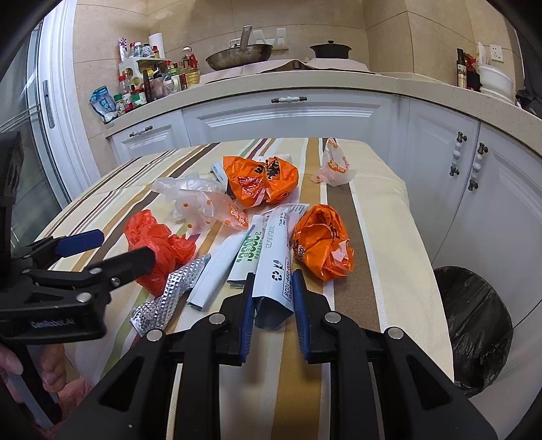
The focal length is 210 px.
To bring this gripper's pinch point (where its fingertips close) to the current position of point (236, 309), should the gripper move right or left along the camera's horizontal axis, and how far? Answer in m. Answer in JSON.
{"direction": "left", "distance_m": 0.018}

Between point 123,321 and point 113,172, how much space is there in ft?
1.976

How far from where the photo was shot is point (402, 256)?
0.490 ft

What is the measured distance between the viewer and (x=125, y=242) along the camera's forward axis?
0.681 ft

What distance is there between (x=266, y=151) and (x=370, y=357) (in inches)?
15.05

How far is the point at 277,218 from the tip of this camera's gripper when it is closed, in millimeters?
49

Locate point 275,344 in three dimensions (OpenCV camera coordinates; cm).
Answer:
(0.1, 7.0, 11.1)

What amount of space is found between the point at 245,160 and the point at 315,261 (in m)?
0.135

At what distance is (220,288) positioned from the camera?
14.8 cm

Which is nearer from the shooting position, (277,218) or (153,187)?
(277,218)

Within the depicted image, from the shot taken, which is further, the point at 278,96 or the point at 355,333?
the point at 278,96

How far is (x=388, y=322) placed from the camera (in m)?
0.109

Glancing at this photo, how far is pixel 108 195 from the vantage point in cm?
34.8

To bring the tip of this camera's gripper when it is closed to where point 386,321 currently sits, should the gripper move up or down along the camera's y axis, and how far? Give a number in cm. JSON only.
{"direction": "down", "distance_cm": 2.4}

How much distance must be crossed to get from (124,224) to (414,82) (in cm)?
79.6

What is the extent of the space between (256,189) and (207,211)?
0.183ft

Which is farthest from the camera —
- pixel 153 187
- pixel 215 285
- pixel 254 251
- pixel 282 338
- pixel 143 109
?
pixel 143 109

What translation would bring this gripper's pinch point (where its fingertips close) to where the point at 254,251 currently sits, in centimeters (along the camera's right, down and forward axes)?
(-1.7, -1.8, 3.3)

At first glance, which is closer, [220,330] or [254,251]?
[220,330]

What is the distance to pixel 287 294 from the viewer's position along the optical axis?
10.3cm

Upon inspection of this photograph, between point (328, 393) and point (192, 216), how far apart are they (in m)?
0.174

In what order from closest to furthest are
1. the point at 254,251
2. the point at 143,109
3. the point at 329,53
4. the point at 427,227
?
the point at 254,251 → the point at 427,227 → the point at 143,109 → the point at 329,53

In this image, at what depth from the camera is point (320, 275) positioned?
0.426ft

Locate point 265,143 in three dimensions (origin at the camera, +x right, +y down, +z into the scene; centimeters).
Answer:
(-2.0, -18.8, 43.7)

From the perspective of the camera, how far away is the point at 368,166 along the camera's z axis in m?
0.294

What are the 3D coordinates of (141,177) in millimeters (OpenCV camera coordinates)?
(-297, -111, 387)

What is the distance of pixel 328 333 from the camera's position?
7.1cm
